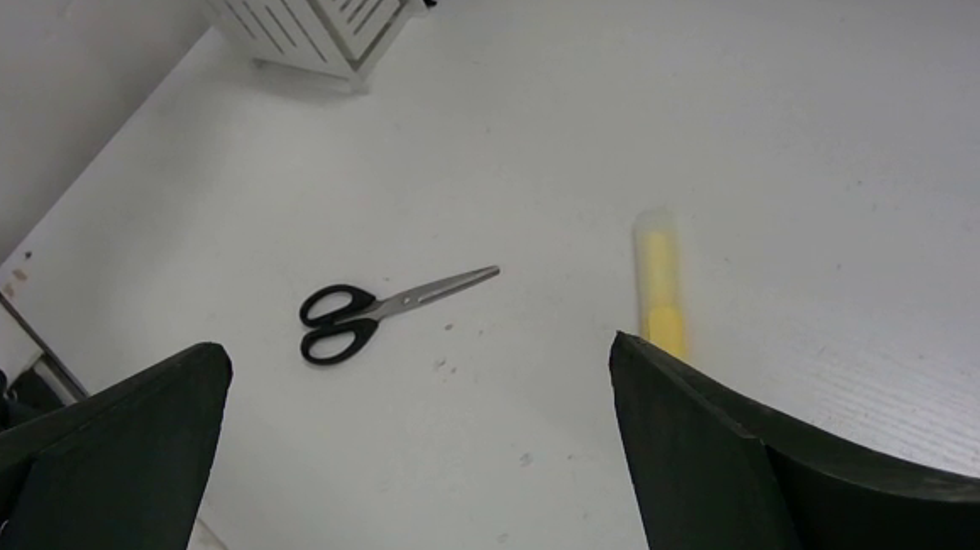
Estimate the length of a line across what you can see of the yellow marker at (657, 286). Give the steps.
Actual size ~ 2.6 cm
Edge pixels: (637, 288), (680, 285)
Apparent size = sqrt((680 - 637)**2 + (288 - 285)**2) = 43 px
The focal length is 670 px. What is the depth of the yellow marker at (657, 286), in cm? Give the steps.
Distance = focal length * actual size / apparent size = 670 * 2.6 / 43 = 40.5 cm
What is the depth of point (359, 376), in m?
0.472
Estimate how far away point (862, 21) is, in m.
0.450
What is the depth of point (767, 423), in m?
0.092
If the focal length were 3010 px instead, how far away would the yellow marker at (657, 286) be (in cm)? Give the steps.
Distance = focal length * actual size / apparent size = 3010 * 2.6 / 43 = 182.0 cm
